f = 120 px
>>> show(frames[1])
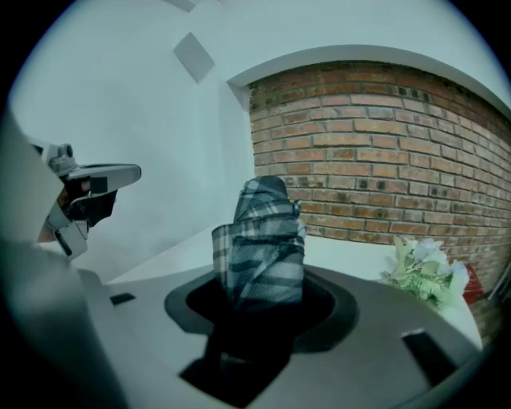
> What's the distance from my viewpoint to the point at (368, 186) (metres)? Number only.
0.392
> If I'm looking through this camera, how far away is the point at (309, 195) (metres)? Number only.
0.532
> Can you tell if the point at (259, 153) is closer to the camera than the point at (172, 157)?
no
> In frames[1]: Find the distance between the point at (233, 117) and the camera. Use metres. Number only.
0.492
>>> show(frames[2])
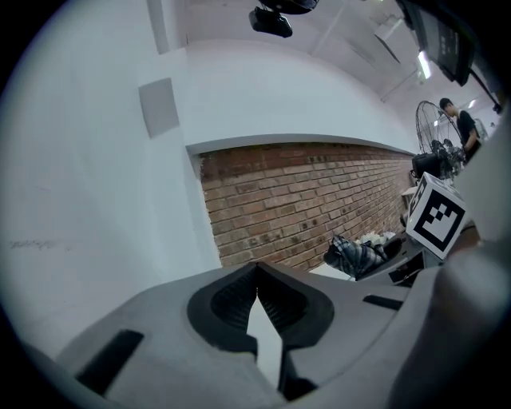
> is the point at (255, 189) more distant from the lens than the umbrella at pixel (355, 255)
yes
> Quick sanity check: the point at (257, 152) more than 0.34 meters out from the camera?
yes
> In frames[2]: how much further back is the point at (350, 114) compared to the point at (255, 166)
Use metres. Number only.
0.134
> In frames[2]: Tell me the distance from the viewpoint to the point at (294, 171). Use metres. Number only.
0.741
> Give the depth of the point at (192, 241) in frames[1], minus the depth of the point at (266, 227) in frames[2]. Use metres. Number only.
-0.255
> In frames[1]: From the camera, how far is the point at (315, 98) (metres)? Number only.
0.395
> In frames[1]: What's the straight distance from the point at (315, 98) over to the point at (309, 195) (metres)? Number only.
0.439
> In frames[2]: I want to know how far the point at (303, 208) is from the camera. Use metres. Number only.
0.715
